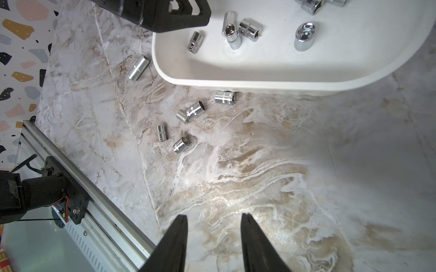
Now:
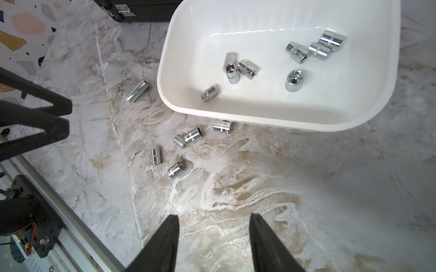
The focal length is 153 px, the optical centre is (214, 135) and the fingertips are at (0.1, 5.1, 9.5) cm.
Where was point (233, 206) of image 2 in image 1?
[238, 178]
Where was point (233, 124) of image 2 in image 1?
[235, 95]
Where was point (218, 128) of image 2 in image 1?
[220, 99]
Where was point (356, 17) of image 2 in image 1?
out of view
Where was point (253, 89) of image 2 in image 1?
[258, 52]
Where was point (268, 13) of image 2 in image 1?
out of view
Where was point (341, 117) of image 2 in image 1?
[360, 73]
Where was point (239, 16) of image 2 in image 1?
out of view
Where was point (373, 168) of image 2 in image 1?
[396, 132]
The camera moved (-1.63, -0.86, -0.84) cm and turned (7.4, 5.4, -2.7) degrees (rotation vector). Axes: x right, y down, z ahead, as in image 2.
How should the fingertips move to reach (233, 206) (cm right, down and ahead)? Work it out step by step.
In image 1: (238, 178)
Lens distortion: small
Corrected for the turn = (238, 178) rotated by (-7.4, -5.4, 2.7) degrees = (222, 201)
Disparity in x = 222 - 233 = -11 px
Pixels from centre = 222 - 214 = 8 px
Depth = (focal length * move right - pixels from centre * move ahead) / disparity = (153 * (-1.63) - 8 * (-0.84)) / (-11) = (-249.39 - (-6.72)) / (-11) = -242.67 / (-11) = 22.1 cm
Right of the camera ~ 2.7 cm
Down from the camera ~ 9.6 cm
Offset = (right, down, depth) - fingertips = (2.7, 9.6, 22.1) - (0.1, 5.1, 9.5) = (2.6, 4.5, 12.6) cm
Between the fingers? no
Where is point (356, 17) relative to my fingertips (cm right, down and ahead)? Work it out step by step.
In image 1: out of view, so can't triangulate
Depth by eye ~ 17.8 cm
Right of the camera ~ 16.5 cm
Down from the camera ~ -12.8 cm
Offset = (right, down, depth) - fingertips = (16.5, -12.8, 17.8) - (0.1, 5.1, 9.5) = (16.4, -17.9, 8.3) cm
Between the fingers? no
